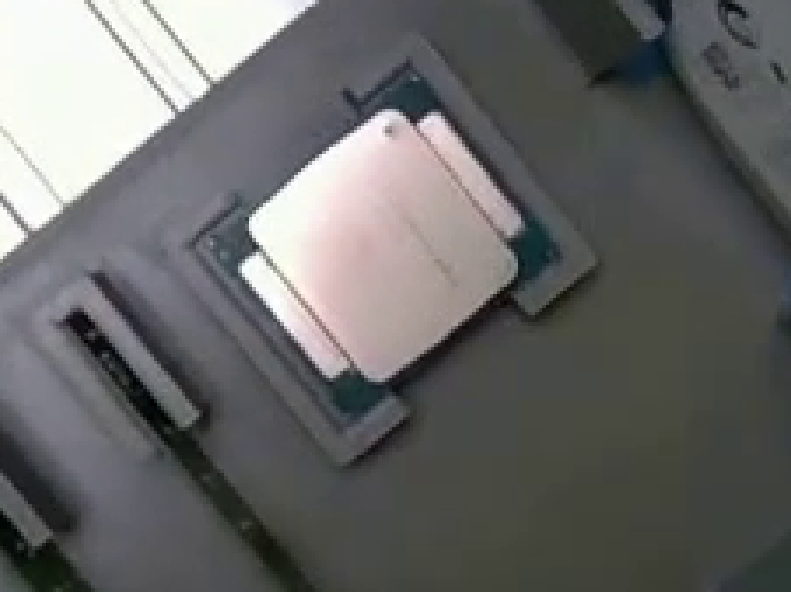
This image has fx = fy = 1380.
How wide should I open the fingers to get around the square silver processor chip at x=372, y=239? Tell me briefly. Maybe 48 mm.
